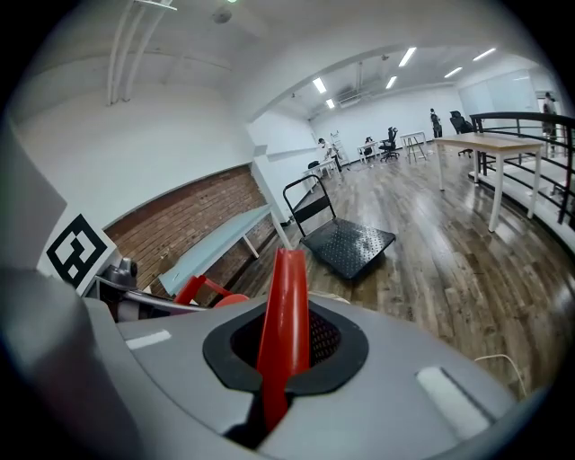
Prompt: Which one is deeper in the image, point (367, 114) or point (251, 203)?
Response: point (367, 114)

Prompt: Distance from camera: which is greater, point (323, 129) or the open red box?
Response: no open red box in this image

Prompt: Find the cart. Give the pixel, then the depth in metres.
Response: (349, 244), 1.2 metres

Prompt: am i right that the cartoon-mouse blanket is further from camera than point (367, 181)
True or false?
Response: not in view

